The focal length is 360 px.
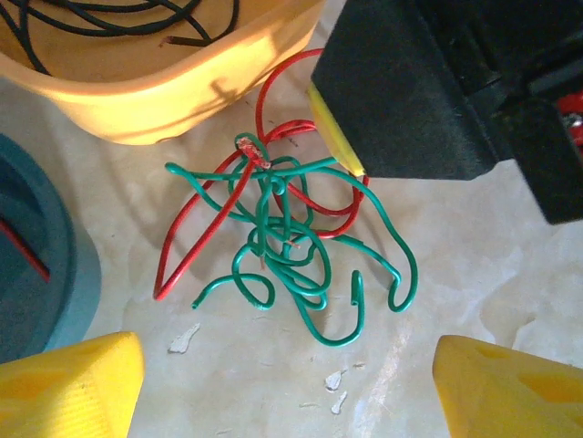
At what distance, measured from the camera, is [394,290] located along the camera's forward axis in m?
0.179

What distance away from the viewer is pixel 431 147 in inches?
3.60

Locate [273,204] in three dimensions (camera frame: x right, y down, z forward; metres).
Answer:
(-0.006, -0.009, 0.181)

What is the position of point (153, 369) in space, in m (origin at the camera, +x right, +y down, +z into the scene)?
(-0.058, 0.065, 0.157)

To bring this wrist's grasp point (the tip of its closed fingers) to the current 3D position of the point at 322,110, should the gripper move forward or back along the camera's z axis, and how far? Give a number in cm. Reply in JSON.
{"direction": "forward", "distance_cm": 1.8}

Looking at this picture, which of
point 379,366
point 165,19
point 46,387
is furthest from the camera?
point 165,19

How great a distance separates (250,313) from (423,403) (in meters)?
0.093

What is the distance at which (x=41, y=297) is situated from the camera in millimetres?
153

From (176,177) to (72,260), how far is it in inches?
3.27

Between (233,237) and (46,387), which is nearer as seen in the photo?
(46,387)

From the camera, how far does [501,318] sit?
0.186 m

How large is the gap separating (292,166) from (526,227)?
137 mm

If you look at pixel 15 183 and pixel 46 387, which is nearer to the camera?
pixel 46 387

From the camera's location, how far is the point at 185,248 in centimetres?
17.1

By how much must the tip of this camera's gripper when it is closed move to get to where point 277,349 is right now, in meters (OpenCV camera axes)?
(-0.005, 0.025, 0.073)

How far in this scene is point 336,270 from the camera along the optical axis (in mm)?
179

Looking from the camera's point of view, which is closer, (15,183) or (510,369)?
(510,369)

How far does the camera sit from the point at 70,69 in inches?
7.04

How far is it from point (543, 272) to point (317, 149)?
0.142 metres

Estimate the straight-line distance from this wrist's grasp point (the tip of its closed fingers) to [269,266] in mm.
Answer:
73

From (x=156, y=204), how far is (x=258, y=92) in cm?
8.2

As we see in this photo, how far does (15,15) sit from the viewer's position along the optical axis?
179 millimetres

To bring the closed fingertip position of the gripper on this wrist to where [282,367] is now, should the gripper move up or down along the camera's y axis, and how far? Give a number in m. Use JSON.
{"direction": "down", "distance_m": 0.033}

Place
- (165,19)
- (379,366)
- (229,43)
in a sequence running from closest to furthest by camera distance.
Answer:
(229,43) → (379,366) → (165,19)

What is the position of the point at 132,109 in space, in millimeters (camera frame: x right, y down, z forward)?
(-54, -40, 126)

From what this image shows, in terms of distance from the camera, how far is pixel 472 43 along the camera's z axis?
2.71 inches

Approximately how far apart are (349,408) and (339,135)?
0.125 meters
